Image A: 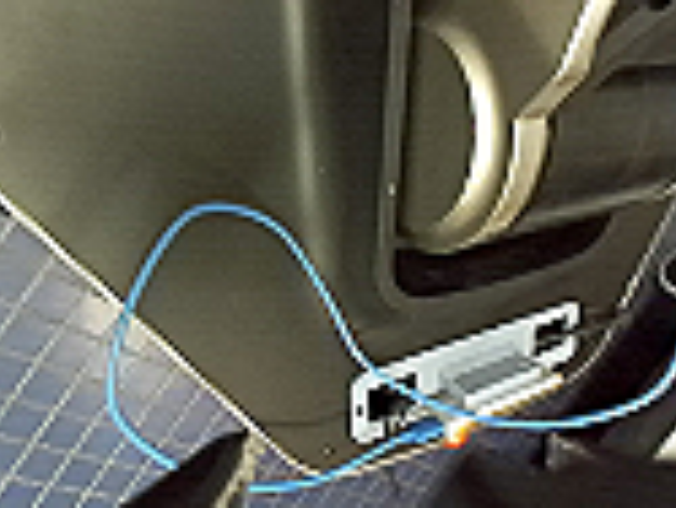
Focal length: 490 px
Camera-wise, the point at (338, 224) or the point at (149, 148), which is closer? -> The point at (149, 148)
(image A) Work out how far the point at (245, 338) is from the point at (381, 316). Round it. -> 9 centimeters
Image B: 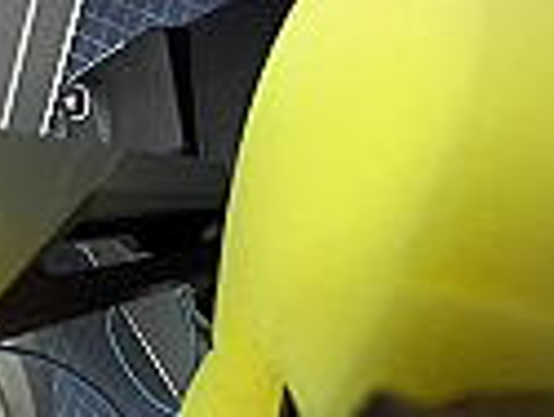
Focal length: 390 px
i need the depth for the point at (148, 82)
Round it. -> 53 centimeters
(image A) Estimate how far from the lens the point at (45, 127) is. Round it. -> 20 centimeters
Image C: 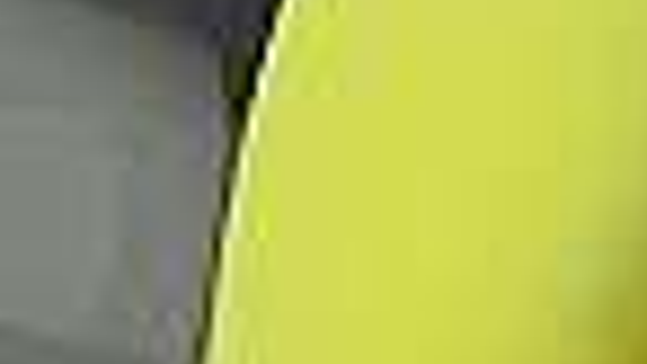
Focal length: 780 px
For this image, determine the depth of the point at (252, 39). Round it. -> 75 centimeters
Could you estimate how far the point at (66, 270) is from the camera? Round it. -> 50 centimeters
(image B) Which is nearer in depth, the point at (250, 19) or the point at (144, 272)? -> The point at (144, 272)
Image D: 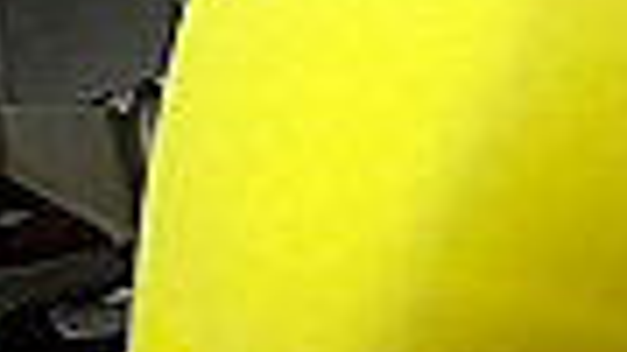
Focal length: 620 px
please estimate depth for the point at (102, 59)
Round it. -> 47 centimeters
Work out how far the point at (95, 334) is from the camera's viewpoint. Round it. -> 45 centimeters
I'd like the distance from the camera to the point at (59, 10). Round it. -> 49 centimeters
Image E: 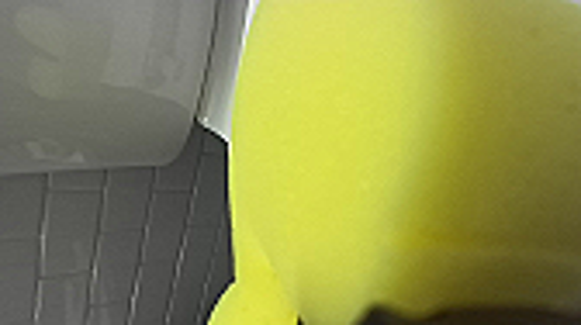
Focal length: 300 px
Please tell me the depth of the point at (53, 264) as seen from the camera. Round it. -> 52 centimeters
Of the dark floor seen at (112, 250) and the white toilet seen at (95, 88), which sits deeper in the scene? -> The dark floor
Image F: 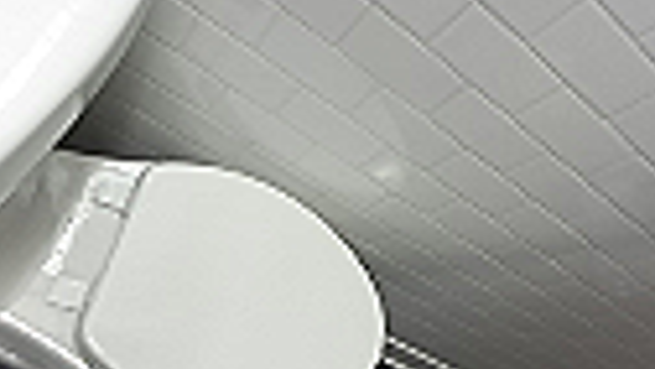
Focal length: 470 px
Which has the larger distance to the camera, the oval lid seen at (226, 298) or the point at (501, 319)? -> The point at (501, 319)
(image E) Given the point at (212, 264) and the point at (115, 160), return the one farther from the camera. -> The point at (212, 264)
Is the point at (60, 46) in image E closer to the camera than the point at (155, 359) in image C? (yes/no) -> Yes
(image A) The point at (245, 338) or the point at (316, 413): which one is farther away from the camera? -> The point at (316, 413)
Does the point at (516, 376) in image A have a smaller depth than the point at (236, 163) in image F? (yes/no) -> Yes
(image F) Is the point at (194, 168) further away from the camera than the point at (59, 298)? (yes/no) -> Yes
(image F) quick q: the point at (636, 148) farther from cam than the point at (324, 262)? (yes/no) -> No
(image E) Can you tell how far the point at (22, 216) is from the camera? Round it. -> 47 centimeters
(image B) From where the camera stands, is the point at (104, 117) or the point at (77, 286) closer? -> The point at (77, 286)
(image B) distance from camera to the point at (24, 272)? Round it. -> 13 centimeters
